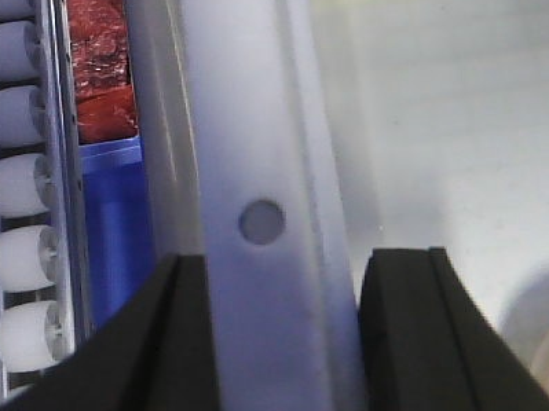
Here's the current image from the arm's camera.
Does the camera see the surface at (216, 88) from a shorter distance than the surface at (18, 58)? Yes
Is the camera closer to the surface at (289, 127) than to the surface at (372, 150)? Yes
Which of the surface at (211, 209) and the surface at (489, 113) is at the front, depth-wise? The surface at (211, 209)
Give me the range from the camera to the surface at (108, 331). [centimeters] 9.3 centimetres
